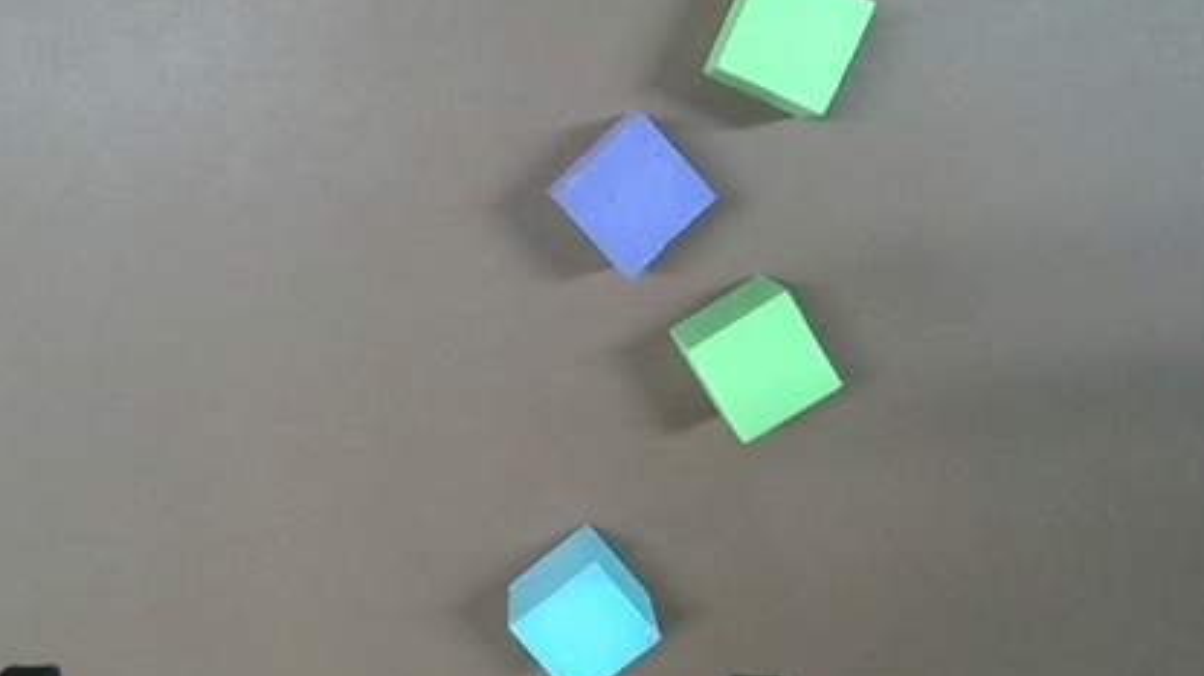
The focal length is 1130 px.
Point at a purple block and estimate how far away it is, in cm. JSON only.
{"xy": [628, 192], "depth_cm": 57.5}
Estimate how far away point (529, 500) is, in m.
0.663
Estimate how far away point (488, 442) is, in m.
0.658
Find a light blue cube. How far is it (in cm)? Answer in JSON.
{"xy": [584, 616], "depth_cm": 61.4}
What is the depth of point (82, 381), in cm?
65.9
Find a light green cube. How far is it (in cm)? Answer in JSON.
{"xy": [764, 369], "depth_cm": 58.6}
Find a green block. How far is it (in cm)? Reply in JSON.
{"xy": [790, 36], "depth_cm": 56.0}
